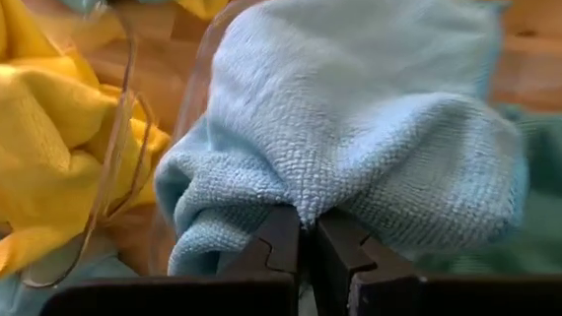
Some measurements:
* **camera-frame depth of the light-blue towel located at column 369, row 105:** 11.4 centimetres
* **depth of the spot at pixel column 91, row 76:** 26.8 centimetres
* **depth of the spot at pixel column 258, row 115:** 10.5 centimetres
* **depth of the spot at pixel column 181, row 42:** 29.1 centimetres
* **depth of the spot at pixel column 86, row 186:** 22.2 centimetres
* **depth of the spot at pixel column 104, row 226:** 28.6 centimetres
